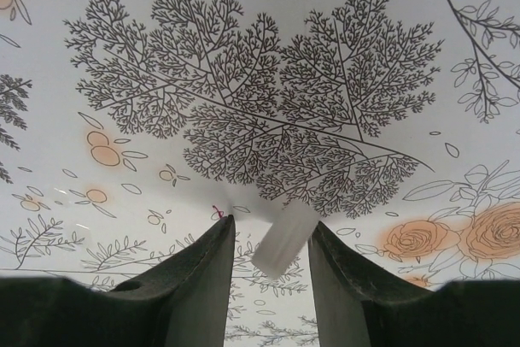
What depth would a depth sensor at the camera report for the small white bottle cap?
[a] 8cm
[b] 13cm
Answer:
b
